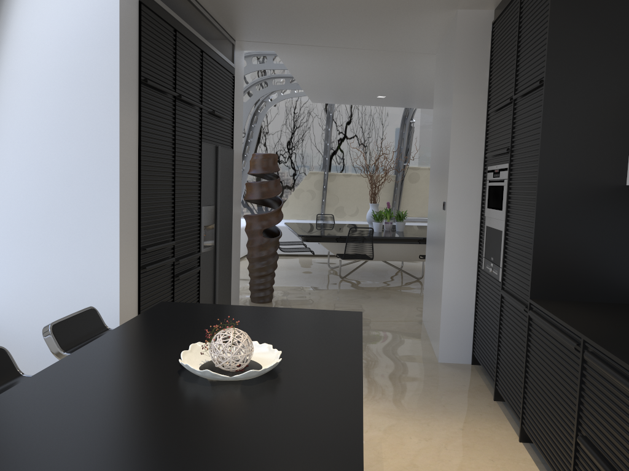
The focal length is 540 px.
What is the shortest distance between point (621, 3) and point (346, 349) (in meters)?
2.44

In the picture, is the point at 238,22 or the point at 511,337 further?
the point at 238,22

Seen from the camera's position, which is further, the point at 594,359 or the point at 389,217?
the point at 389,217

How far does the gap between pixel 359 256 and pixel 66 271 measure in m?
4.81

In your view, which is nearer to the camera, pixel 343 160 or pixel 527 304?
pixel 527 304

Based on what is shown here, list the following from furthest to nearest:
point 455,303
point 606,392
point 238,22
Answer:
point 238,22
point 455,303
point 606,392

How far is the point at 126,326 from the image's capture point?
7.39 ft

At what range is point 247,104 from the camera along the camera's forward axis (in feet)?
29.9

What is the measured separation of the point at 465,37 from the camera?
172 inches

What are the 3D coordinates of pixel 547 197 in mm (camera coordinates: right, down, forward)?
(1307, -212, 3055)

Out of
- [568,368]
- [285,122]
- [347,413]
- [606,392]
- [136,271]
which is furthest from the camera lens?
[285,122]

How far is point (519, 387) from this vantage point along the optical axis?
10.7 feet

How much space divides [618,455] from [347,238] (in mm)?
5555

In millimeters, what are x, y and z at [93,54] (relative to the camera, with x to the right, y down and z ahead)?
(-1272, -1043, 3129)

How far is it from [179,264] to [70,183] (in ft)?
3.88

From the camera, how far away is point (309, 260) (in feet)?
34.9

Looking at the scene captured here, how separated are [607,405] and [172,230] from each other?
2990mm

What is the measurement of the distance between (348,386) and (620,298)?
215 cm

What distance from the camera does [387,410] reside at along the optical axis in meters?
3.59

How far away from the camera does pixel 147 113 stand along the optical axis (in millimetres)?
3510

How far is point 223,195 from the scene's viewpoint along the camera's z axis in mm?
5299

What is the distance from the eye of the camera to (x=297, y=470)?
1.16 meters

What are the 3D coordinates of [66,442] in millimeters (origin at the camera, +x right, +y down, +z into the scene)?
(-569, 476, 1251)
